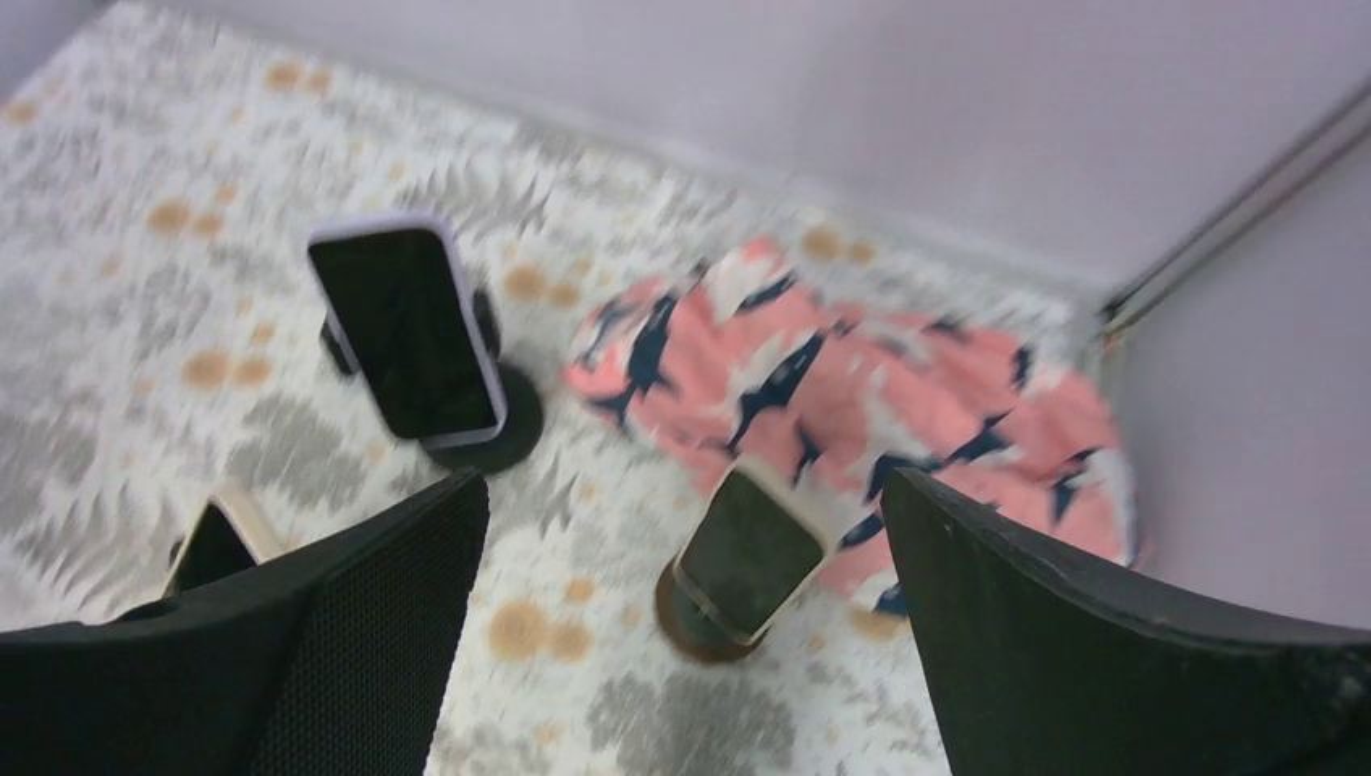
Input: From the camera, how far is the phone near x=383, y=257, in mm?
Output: 358 millimetres
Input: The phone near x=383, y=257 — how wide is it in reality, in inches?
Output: 3.0 inches
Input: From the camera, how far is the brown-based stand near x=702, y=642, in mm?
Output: 532 millimetres
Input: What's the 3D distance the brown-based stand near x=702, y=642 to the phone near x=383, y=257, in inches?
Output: 13.9 inches
